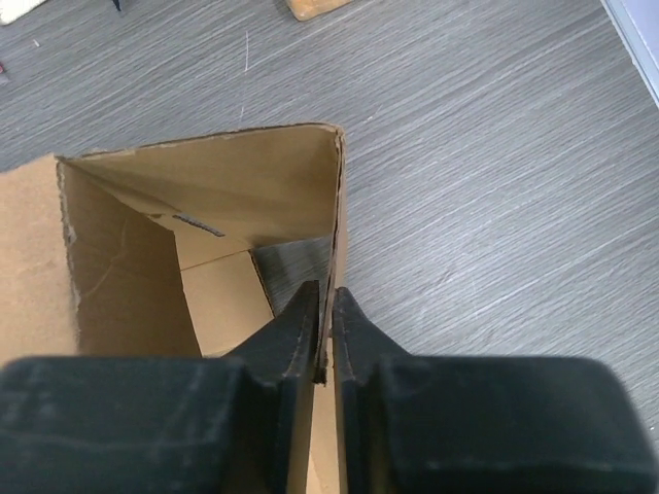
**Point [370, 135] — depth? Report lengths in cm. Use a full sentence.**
From the lens, point [370, 135] is about 27.6 cm away.

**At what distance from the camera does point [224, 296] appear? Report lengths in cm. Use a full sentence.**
From where the picture was taken, point [224, 296] is about 27.1 cm away.

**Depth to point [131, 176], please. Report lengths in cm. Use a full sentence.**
From where the picture was taken, point [131, 176] is about 12.2 cm away.

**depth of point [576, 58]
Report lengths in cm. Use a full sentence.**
From the lens, point [576, 58] is about 27.8 cm away.

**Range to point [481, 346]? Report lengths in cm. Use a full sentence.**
From the lens, point [481, 346] is about 27.4 cm away.

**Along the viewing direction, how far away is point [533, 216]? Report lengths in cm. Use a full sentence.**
From the lens, point [533, 216] is about 27.6 cm away.

